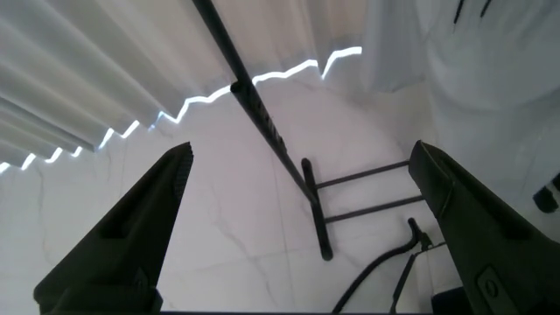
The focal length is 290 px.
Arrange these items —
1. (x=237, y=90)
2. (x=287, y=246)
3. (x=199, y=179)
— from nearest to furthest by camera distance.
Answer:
(x=237, y=90) < (x=287, y=246) < (x=199, y=179)

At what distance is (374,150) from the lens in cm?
115.6

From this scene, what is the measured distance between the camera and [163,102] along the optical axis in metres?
1.427

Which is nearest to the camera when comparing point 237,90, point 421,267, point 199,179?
point 237,90

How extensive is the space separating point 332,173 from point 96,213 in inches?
45.08

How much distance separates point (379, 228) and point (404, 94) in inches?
23.24

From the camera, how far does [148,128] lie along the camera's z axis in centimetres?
152.4

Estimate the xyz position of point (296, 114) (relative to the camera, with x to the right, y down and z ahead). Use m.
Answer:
(0.085, -0.207, 1.324)

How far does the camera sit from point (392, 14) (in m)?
0.587

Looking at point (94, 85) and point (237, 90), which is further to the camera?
point (94, 85)

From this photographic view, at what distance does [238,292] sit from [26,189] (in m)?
1.396

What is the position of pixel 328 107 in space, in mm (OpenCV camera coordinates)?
(229, -234, 1294)

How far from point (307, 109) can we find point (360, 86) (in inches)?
10.16

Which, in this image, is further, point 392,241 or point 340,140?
point 340,140

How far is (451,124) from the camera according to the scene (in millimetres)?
613

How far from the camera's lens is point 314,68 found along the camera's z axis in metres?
1.400

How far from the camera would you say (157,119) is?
5.015 feet

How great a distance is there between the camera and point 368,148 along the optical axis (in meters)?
1.167

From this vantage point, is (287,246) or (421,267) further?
(287,246)

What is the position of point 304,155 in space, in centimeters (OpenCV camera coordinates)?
(11.2, -1.5, 123.0)

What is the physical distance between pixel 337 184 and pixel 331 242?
0.230 metres

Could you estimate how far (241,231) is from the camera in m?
1.158

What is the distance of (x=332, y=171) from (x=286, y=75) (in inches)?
22.12
